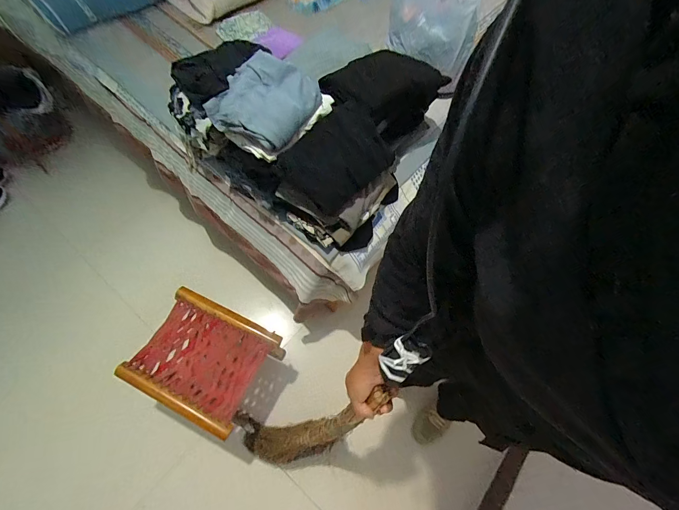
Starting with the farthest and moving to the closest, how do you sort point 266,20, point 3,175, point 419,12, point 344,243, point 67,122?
point 67,122, point 3,175, point 266,20, point 419,12, point 344,243

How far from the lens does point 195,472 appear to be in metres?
1.036

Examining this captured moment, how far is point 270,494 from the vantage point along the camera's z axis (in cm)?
101.4

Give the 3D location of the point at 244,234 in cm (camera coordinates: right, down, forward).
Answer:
(-28.9, -6.2, 96.2)

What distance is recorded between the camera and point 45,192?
1.384 metres

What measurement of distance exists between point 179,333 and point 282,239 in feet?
1.217

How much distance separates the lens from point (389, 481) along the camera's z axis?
1.017 m

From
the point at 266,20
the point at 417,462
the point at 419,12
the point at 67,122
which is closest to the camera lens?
the point at 419,12

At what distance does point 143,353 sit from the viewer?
81.1 centimetres

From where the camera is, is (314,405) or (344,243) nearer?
(344,243)

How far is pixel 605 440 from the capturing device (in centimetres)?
16.5

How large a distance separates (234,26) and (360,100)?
679mm

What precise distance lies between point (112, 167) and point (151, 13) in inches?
27.03

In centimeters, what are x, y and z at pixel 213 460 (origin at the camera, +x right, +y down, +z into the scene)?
(-42.0, 68.5, 106.1)

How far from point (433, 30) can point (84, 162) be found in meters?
1.512

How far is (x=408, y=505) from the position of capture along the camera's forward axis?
100.2cm

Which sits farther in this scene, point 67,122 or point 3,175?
point 67,122

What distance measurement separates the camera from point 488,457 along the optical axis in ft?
3.427

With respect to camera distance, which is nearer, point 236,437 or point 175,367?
point 175,367

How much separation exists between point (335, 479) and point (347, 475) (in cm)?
4.1

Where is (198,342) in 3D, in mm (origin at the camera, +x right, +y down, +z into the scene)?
(-376, 232, 848)

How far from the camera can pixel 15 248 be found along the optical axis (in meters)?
1.457

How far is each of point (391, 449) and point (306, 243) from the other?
74.9cm
